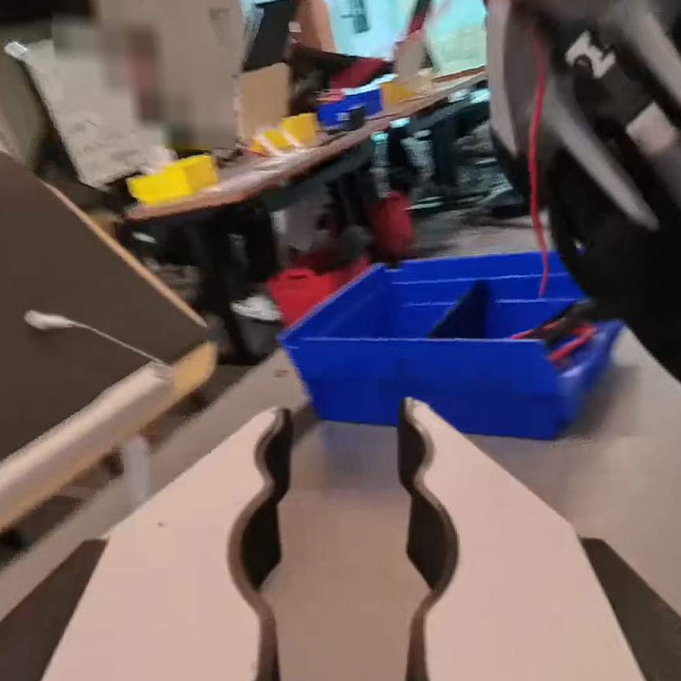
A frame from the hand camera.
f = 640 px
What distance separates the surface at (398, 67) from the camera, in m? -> 3.781 m, roughly.
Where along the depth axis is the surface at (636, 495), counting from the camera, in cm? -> The depth is 45.8 cm.
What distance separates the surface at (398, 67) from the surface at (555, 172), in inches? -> Approximately 150.0 in.
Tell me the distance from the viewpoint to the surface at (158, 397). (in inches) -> Close to 17.4 in.
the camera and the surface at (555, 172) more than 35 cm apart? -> no
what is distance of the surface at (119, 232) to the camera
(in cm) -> Roughly 332.4 cm.
